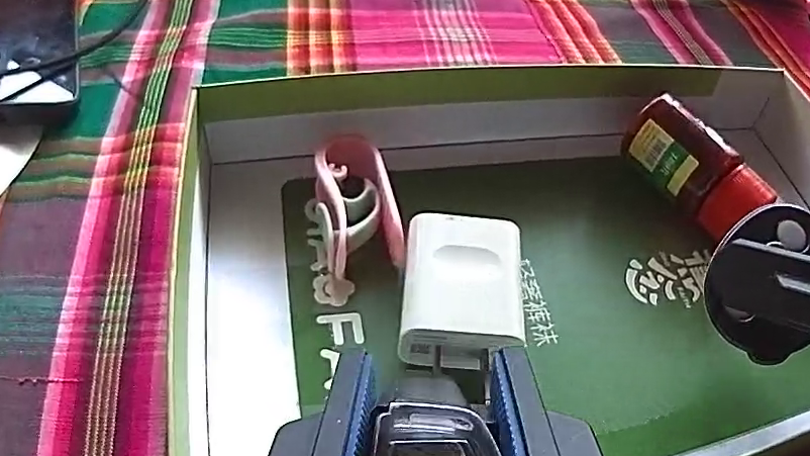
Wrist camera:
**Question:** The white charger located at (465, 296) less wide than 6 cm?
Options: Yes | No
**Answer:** Yes

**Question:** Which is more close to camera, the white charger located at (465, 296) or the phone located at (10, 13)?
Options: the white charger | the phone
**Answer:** the white charger

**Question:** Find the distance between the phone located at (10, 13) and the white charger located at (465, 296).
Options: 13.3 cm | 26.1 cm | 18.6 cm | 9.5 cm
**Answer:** 26.1 cm

